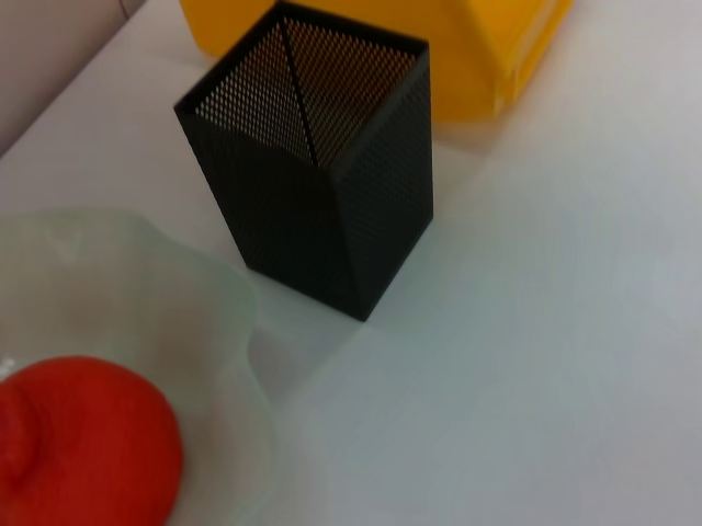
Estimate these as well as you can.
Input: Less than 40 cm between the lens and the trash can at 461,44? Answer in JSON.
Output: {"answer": true}
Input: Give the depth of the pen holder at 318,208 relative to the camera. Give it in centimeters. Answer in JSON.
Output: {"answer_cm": 24.8}
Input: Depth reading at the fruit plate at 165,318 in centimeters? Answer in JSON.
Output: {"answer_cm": 29.7}
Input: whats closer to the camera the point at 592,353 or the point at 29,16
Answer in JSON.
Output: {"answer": "point at 592,353"}
